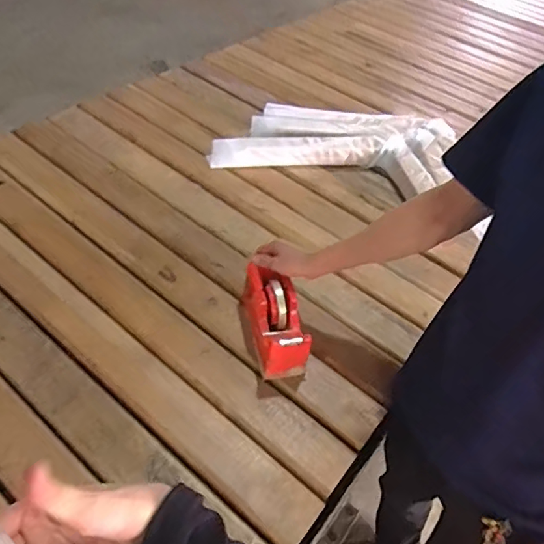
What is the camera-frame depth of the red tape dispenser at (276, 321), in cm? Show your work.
Edges: (251, 262), (282, 379)
Physical span parallel to the image plane ≈ 21.6 cm
Apparent span = √((282 - 251)² + (379 - 262)²) = 121 px
Focal length ≈ 480 px
Depth = focal length × physical span / apparent span = 480 × 21.6 / 121 = 85.7 cm
